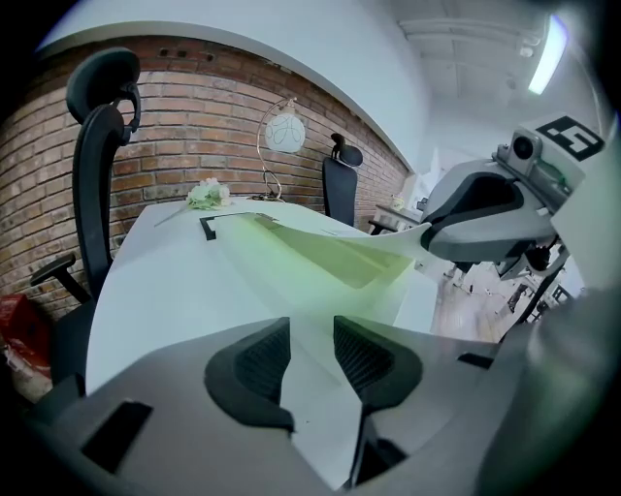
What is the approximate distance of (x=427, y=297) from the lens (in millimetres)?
232

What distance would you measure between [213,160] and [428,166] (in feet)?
9.684

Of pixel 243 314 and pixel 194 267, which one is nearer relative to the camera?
pixel 243 314

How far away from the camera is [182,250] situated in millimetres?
223

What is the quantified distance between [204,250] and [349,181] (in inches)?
38.00

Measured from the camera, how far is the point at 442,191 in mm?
78

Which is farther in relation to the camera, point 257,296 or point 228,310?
point 257,296

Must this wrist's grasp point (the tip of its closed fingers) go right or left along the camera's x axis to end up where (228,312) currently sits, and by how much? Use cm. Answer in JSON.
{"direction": "left", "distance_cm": 10.7}

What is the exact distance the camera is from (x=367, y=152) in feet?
3.826

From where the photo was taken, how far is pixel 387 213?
4.716ft

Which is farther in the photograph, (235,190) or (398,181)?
(398,181)

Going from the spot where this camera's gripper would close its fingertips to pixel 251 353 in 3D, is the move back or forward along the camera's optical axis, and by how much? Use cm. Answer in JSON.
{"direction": "back", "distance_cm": 4.5}

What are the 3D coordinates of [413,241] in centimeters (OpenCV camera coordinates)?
(7.0, -0.4, 8.8)

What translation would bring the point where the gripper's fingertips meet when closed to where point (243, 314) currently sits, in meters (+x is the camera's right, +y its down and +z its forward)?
(-0.089, 0.027, 0.046)

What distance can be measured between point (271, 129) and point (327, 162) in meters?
0.398

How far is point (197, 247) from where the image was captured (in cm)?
24.1

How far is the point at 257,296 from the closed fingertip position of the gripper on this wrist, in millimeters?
108

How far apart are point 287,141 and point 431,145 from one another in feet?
9.382

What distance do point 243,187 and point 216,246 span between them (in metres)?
0.510

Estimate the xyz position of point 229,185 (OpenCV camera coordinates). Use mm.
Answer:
(-381, -288, 599)

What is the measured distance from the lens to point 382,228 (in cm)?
106.5

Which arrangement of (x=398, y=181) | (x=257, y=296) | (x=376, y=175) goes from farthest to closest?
(x=398, y=181)
(x=376, y=175)
(x=257, y=296)

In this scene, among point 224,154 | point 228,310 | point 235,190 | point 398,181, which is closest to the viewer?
point 228,310

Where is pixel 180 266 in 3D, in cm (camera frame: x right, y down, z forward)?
(-21.1, 3.2, 18.9)

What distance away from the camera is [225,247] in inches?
9.89

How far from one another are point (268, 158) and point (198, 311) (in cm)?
74.6

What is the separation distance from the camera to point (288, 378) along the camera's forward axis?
10.7cm
